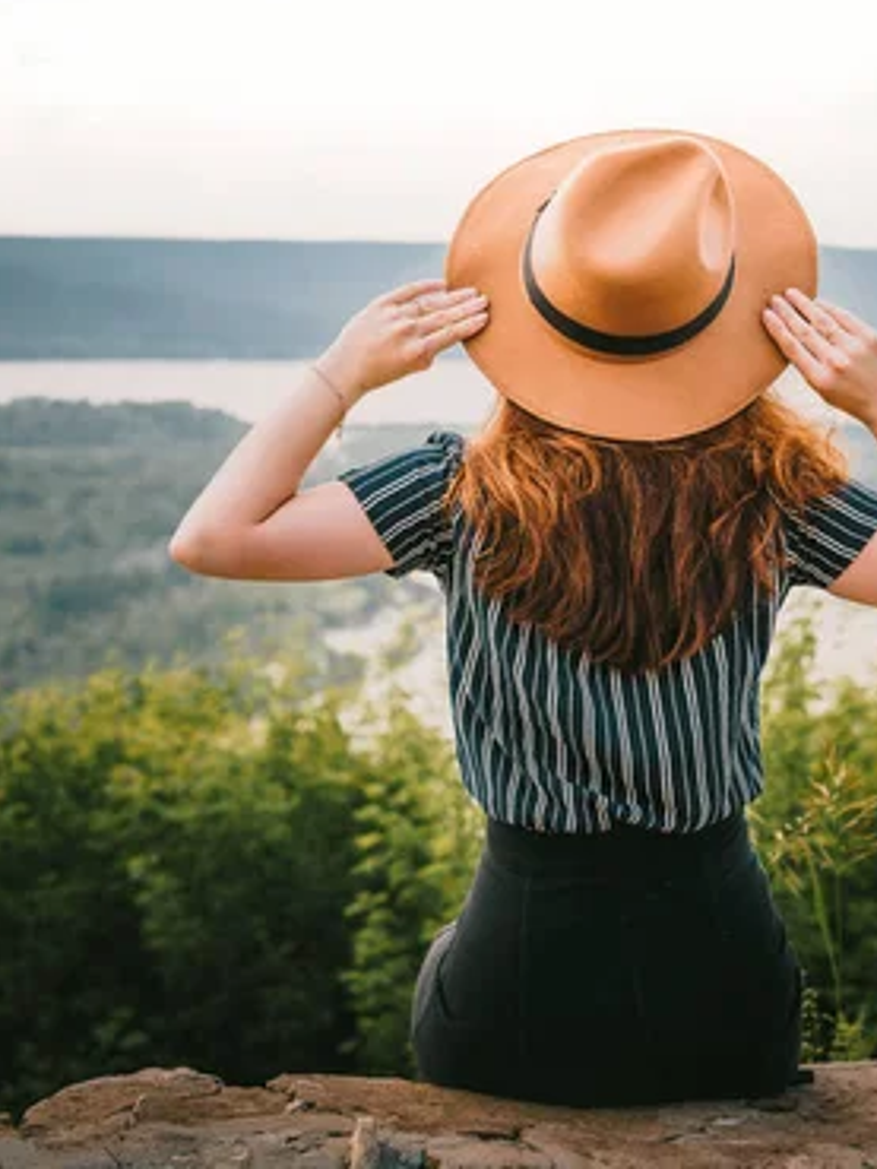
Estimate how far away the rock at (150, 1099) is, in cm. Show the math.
Opposite edges: (18, 1126), (267, 1089)
Physical size ≈ 33.8 cm
Size in pixels = √((267 − 18)² + (1126 − 1089)²) = 252 px
Focal length ≈ 1850 px
Depth = focal length × physical size ÷ size in pixels = 1850 × 33.8 ÷ 252 = 248.1 cm
